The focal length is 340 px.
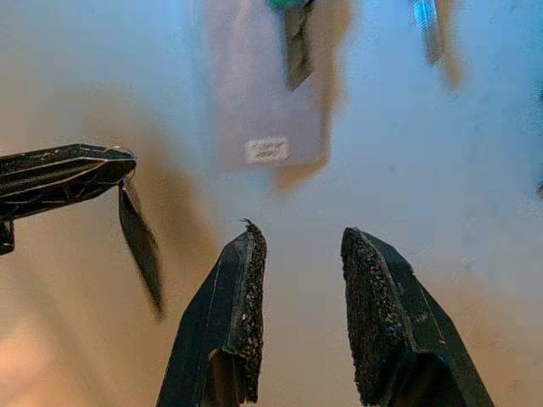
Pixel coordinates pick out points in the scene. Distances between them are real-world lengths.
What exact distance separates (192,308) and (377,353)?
0.138 feet

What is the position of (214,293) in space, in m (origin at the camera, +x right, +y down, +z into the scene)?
(-0.013, 0.022, 0.080)

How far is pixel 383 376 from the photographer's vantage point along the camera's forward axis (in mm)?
73

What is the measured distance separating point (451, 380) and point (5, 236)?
20.2 centimetres

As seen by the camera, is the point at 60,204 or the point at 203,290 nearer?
the point at 203,290

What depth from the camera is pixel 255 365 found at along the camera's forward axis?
7.3 centimetres

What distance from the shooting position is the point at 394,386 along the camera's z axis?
73 mm

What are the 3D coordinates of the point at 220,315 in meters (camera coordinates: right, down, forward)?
(-0.011, 0.025, 0.075)

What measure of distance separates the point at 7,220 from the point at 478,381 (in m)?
0.20

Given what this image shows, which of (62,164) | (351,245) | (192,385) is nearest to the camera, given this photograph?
(192,385)

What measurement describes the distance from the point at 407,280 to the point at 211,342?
4.7 centimetres

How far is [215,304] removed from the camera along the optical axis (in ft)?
0.25

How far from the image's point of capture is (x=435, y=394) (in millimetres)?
66

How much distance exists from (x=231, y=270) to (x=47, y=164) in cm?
12.7

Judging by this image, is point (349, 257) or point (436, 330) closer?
point (436, 330)

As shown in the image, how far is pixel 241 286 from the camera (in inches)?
3.16

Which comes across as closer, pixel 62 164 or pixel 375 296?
pixel 375 296

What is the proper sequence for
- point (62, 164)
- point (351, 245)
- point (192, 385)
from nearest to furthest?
point (192, 385)
point (351, 245)
point (62, 164)

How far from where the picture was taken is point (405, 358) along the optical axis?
0.07m

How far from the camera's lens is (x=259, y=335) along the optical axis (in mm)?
77

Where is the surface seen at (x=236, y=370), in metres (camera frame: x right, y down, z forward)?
(-0.007, 0.035, 0.069)

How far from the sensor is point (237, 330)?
7.1 cm
